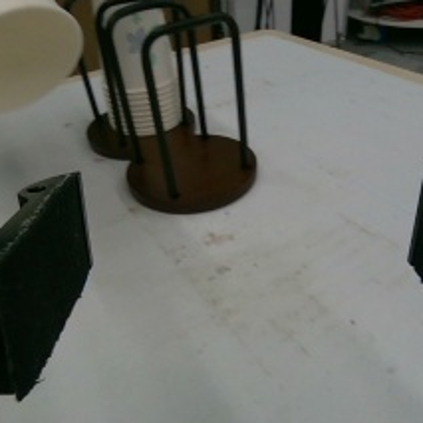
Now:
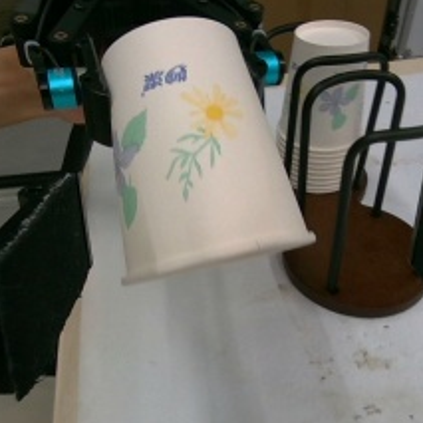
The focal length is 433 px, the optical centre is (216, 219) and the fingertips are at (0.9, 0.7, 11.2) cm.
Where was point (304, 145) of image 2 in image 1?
[122, 89]
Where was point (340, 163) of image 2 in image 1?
[161, 101]
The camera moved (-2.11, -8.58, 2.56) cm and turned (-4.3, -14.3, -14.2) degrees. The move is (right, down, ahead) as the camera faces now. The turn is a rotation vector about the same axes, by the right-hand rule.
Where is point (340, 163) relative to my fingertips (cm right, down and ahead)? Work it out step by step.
In image 1: (161, 101)
Lens distortion: small
Without the rotation = (161, 101) rotated by (4.3, 14.3, 14.2) degrees = (304, 68)
Shift in y = 68 − 163 = -95 px
Pixels from centre = 68 − 219 = -151 px
Depth = (focal length × move down − pixels from centre × move ahead) / shift = (433 × (-8.58) − (-151) × 2.56) / (-95) = (-3715.14 − (-386.56)) / (-95) = -3328.58 / (-95) = 35.0 cm
Right of the camera = (x − centre x) × depth / focal length = (340 − 216) × 35.0 / 433 = 10.0 cm
Down from the camera = (y − centre y) × depth / focal length = (163 − 219) × 35.0 / 433 = -4.5 cm
From the fingertips = (right, down, depth) − fingertips = (10.0, -4.5, 35.0) − (0.9, 0.7, 11.2) = (9.1, -5.2, 23.8) cm
Between the fingers? no
